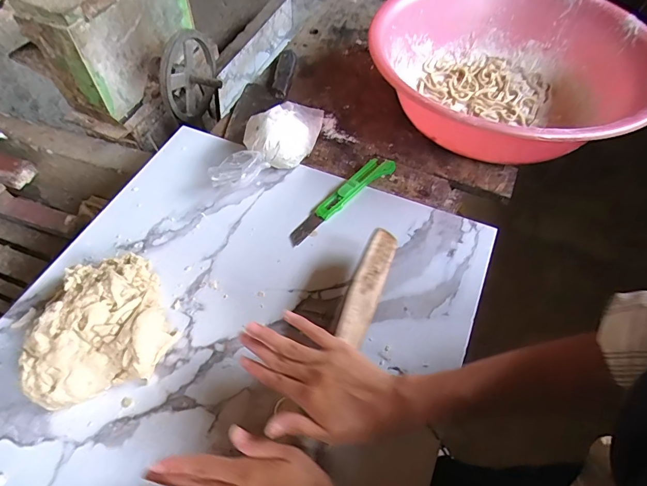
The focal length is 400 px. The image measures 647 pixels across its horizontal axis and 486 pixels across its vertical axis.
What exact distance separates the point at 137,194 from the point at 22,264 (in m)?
0.596

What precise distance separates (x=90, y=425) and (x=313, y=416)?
0.766 feet

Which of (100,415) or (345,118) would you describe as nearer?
(100,415)

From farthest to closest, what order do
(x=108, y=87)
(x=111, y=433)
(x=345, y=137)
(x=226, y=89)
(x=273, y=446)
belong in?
(x=226, y=89) → (x=108, y=87) → (x=345, y=137) → (x=111, y=433) → (x=273, y=446)

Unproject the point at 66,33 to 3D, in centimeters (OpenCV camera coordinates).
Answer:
(-46.6, -38.0, 72.9)

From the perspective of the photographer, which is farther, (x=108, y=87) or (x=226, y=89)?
(x=226, y=89)

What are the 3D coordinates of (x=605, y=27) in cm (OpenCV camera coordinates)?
(45.3, -34.6, 64.3)

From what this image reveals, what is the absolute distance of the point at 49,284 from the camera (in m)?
0.483

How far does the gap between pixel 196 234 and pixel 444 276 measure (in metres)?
0.320

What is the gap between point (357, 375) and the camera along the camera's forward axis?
0.362 m

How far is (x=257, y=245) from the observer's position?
0.512 meters

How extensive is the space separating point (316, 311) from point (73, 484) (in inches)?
11.07

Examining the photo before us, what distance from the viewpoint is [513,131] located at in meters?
0.473

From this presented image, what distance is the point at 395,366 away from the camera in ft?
1.407

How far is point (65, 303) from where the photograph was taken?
1.336 ft

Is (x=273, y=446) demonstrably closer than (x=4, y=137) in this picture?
Yes

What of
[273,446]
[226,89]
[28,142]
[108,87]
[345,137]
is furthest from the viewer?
[226,89]

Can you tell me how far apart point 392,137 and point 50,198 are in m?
0.942

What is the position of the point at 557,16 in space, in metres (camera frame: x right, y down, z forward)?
(0.404, -0.391, 0.692)

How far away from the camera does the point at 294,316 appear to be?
38.8 cm

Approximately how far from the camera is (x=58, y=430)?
1.300ft

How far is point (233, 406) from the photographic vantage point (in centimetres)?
40.7

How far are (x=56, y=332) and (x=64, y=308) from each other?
0.023 meters
